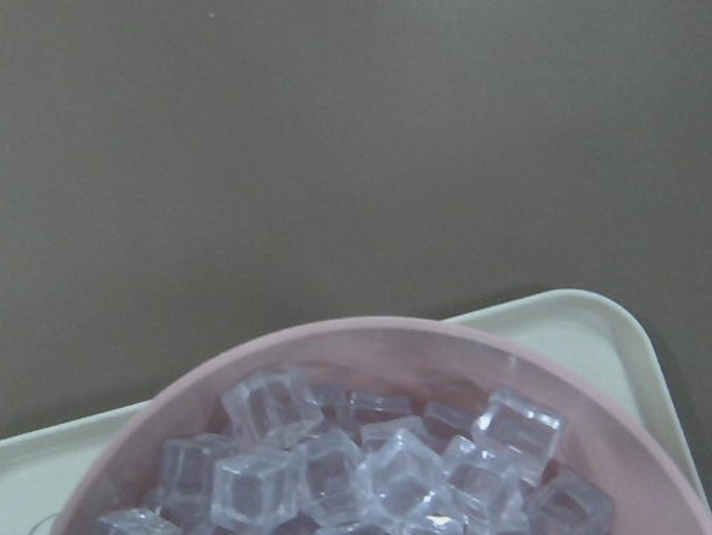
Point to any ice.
(398,484)
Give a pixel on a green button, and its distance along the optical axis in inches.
not visible
